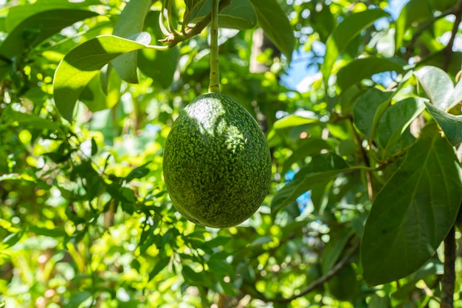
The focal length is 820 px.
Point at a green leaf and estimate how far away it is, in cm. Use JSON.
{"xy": [85, 68], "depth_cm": 75.1}
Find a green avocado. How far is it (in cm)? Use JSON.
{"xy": [216, 162], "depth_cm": 66.1}
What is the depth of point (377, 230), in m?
0.81
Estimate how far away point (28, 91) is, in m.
0.92
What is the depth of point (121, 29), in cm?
78.5
